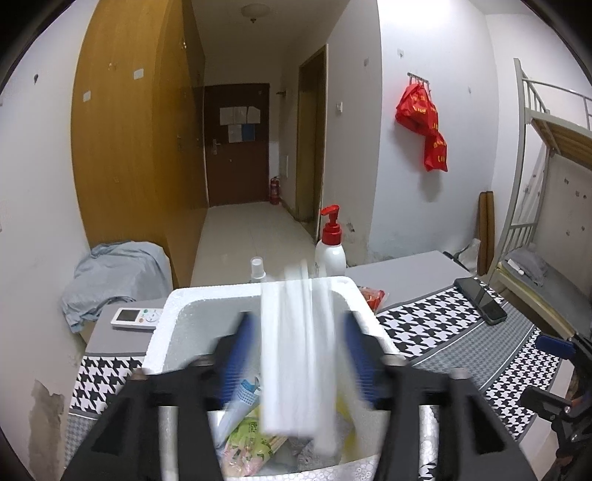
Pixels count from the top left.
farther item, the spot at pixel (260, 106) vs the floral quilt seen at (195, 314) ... no floral quilt visible
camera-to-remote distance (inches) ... 13
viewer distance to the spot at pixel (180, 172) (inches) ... 66
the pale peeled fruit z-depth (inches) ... can't see any pale peeled fruit
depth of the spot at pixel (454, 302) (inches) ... 16
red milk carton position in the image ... not found
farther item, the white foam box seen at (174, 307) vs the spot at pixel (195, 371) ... white foam box seen at (174, 307)
